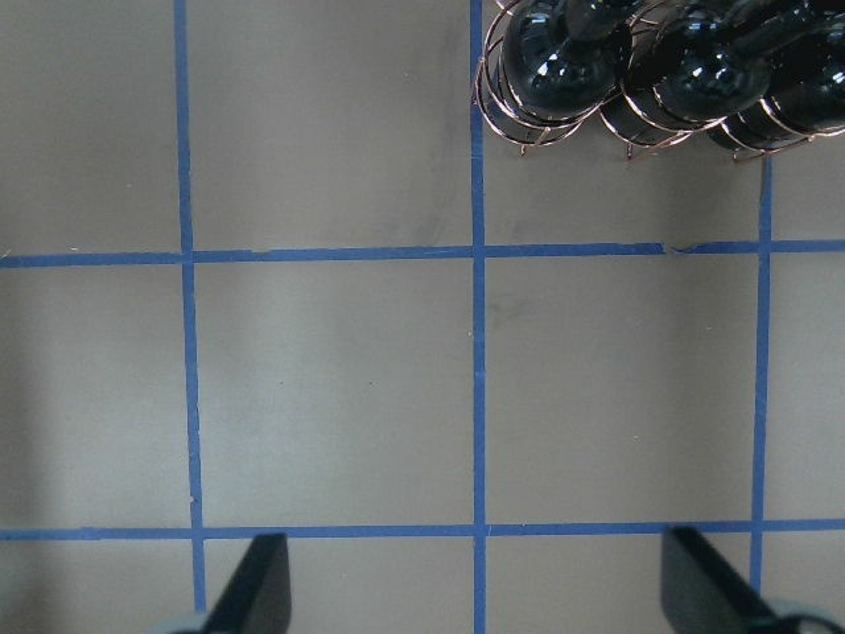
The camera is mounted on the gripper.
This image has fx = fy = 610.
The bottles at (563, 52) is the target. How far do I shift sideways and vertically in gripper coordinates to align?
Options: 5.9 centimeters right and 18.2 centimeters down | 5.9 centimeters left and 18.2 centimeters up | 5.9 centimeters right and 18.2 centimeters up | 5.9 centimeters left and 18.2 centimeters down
5.9 centimeters right and 18.2 centimeters up
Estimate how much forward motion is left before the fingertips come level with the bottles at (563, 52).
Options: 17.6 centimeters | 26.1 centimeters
17.6 centimeters
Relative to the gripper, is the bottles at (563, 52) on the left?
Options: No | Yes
No
